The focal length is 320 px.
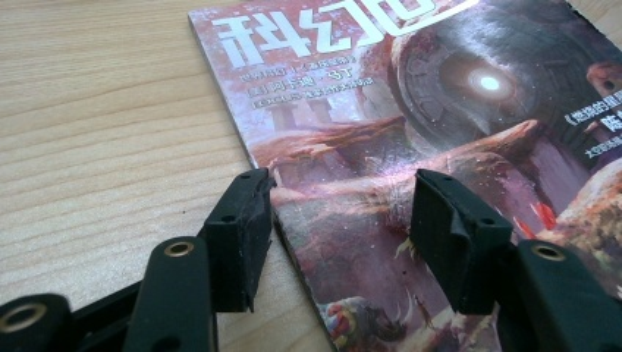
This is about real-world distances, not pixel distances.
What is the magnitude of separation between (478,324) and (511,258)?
39 mm

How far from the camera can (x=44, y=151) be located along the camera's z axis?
0.12 meters

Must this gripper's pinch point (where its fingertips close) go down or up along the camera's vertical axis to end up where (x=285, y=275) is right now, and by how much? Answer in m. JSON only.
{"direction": "down", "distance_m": 0.024}

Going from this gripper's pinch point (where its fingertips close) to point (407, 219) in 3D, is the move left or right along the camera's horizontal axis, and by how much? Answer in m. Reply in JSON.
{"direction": "right", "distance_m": 0.021}

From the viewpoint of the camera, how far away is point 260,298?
9.6 centimetres

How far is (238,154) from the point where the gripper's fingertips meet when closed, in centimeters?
4.3

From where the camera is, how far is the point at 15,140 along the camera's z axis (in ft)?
0.38

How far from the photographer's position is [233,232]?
0.213ft

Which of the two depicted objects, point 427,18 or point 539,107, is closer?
point 539,107

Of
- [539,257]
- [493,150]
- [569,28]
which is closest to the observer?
[539,257]

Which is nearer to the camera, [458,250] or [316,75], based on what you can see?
[458,250]

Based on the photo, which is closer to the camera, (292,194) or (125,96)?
(292,194)

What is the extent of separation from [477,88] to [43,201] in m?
0.18

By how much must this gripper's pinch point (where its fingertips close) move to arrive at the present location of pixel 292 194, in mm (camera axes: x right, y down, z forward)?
(-16, -1, 1)

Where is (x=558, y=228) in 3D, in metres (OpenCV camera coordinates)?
(0.089, 0.019, 0.113)

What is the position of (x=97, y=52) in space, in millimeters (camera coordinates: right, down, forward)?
(-101, -59, 149)

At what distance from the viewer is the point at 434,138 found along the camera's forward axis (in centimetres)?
13.4

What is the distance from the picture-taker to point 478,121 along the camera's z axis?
14.1 cm

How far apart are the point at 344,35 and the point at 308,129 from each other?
7.0 centimetres

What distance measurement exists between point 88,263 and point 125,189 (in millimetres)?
26

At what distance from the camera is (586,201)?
4.75 inches

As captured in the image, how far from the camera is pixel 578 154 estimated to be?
0.13 m

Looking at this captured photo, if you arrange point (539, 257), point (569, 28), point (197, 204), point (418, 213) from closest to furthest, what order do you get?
point (539, 257)
point (418, 213)
point (197, 204)
point (569, 28)

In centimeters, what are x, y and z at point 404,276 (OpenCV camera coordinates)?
(2.9, 3.1, 9.8)

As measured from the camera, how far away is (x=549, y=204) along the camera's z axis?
11.9cm

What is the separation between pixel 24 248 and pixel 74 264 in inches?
0.64

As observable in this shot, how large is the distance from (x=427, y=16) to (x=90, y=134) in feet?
0.58
